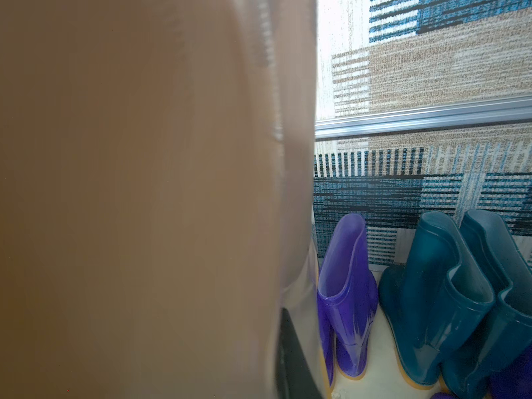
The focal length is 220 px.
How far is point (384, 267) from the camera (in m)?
0.634
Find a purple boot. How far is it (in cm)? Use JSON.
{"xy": [347, 287], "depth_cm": 30.0}
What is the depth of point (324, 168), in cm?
56.7
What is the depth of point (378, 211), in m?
0.574
